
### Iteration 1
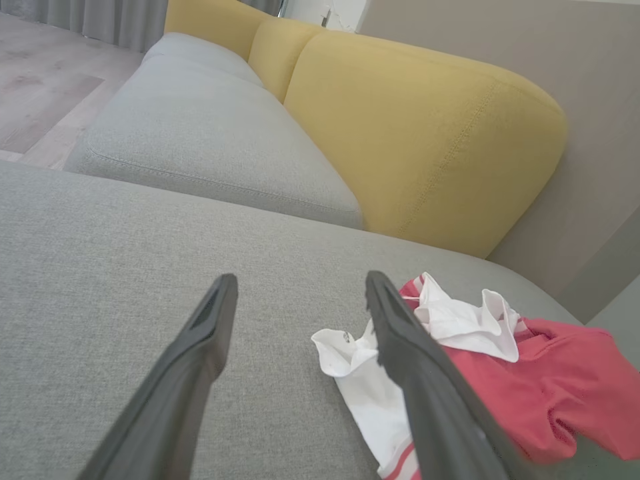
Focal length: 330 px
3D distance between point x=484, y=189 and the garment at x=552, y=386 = 20 inches
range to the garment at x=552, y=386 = 10 inches

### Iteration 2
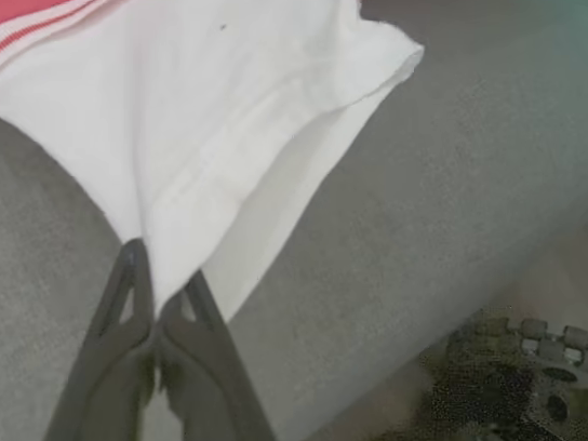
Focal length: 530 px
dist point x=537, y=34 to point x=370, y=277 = 8 inches
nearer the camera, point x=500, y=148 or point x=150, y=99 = point x=150, y=99

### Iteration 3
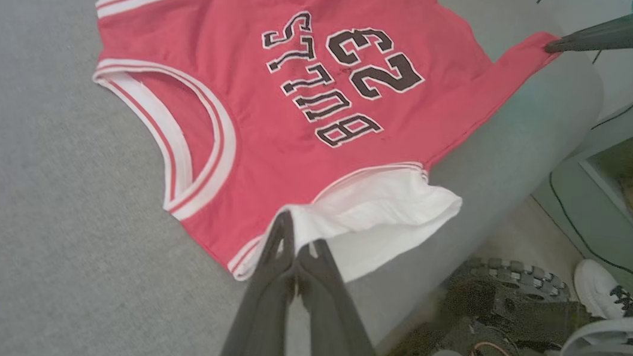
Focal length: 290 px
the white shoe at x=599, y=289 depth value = 28 inches
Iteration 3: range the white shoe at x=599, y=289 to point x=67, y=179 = 41 inches
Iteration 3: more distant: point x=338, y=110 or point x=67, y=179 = point x=338, y=110
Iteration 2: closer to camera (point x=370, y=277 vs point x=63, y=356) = point x=63, y=356
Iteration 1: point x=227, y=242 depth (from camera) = 13 inches
